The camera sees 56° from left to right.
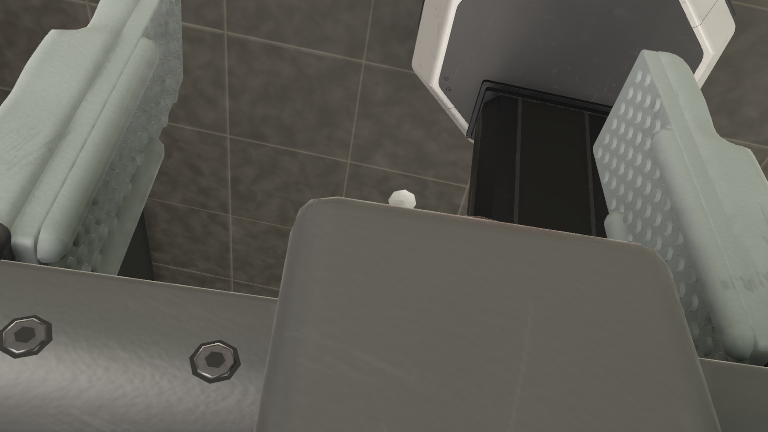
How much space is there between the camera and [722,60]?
1.395 meters

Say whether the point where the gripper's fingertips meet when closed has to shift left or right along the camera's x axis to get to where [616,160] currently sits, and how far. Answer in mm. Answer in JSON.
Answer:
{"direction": "right", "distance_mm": 45}

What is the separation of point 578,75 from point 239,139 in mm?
886

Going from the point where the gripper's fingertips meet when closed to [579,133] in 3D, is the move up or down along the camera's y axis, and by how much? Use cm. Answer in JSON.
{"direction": "up", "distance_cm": 10.2}

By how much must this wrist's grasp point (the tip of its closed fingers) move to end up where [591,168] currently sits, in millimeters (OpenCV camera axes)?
(319, -41, 959)

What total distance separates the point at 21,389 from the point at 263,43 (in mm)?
1532

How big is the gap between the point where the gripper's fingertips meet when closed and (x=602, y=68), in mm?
1084

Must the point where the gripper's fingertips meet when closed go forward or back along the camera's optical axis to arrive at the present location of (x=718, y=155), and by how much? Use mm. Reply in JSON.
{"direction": "back", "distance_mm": 30}

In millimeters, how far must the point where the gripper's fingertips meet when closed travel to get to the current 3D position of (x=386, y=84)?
1429

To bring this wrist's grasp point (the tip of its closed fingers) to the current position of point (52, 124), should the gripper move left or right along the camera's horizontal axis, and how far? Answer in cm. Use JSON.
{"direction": "left", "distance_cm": 5.1}

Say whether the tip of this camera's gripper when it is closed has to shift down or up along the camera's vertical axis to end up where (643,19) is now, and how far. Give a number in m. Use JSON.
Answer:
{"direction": "up", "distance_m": 0.266}

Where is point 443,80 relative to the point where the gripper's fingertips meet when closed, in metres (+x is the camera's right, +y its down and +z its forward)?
(0.097, -0.199, 1.070)

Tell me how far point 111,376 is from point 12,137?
48 mm

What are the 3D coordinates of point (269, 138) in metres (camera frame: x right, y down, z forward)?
(-0.277, -0.188, 1.732)

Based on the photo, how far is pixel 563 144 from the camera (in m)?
1.144

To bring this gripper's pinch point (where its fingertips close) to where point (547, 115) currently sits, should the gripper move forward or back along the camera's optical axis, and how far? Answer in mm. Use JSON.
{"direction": "forward", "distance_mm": 1032}

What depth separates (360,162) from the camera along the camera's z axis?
1.745 meters

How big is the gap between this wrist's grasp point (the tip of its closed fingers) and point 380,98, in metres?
1.455

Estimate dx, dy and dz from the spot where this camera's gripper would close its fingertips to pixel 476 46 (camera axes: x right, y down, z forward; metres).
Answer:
(0.146, -0.243, 1.011)

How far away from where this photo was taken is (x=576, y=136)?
3.811 ft
